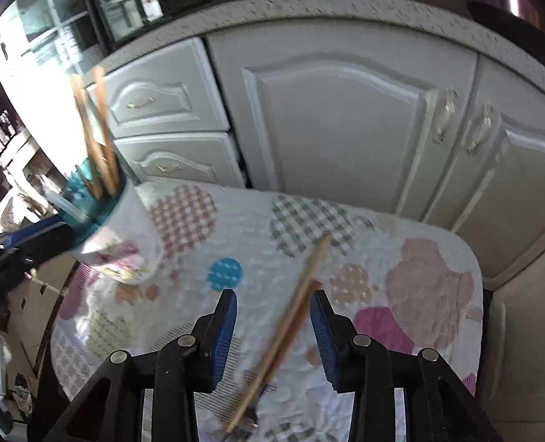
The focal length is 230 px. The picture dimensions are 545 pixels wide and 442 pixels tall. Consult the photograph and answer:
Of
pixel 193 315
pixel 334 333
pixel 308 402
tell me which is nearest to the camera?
pixel 334 333

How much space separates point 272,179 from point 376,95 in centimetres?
32.9

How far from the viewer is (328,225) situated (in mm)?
274

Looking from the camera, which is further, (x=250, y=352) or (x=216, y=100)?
(x=216, y=100)

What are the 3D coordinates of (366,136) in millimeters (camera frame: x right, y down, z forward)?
(169, -156, 378)

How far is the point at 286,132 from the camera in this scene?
441 mm

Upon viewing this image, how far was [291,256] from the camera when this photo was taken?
0.258 metres

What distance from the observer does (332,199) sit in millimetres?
550

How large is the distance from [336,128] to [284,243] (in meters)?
0.253

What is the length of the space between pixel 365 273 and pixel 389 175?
278mm

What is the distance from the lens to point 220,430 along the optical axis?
15.1 cm

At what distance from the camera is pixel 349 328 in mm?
81

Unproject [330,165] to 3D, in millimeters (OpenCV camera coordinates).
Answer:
(121, -117, 469)

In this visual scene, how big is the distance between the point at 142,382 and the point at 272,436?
172mm

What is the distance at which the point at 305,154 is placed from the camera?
47.0 cm

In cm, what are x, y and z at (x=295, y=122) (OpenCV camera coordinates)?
(4.4, -18.9, 41.4)

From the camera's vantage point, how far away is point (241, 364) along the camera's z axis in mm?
193

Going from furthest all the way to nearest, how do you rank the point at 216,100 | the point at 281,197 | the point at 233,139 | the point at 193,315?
the point at 233,139 → the point at 216,100 → the point at 281,197 → the point at 193,315

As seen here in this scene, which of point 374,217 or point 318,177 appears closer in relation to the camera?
point 374,217

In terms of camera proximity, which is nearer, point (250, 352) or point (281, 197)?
point (250, 352)

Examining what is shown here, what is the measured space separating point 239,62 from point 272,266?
34.6cm

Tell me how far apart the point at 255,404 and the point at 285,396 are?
1.18 inches

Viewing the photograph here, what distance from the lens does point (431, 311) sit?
0.192m
